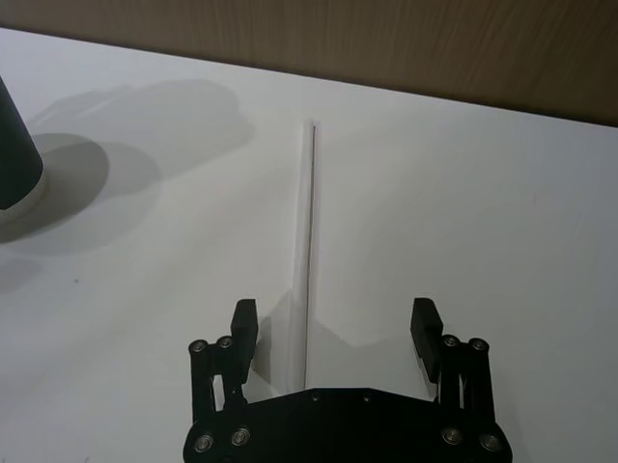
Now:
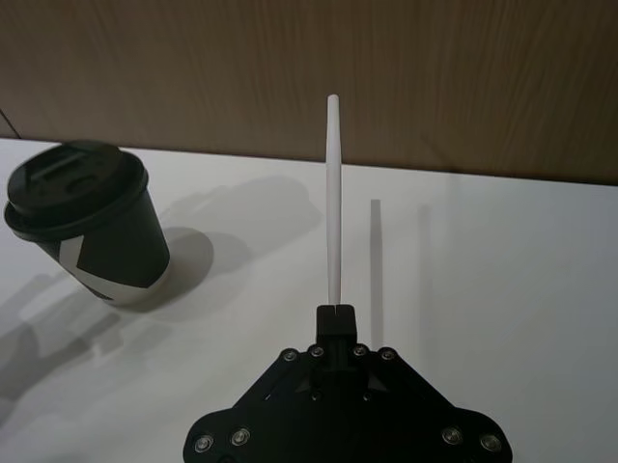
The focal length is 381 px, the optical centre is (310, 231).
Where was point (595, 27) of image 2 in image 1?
out of view
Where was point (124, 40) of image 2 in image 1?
out of view
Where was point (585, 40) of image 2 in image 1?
out of view
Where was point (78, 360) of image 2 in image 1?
out of view
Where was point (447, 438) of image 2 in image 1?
on the gripper
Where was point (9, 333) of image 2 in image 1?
out of view
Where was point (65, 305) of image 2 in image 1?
out of view
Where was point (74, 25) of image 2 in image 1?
out of view
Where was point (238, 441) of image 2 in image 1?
on the gripper
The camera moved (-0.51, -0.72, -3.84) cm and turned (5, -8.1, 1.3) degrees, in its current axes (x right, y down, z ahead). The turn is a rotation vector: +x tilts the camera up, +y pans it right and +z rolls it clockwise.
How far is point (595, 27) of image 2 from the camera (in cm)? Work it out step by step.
Match in image 1: out of view, so can't triangulate
Depth ≈ 25.6 cm
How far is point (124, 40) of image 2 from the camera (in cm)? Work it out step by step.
Match in image 1: out of view, so can't triangulate
Depth ≈ 37.2 cm
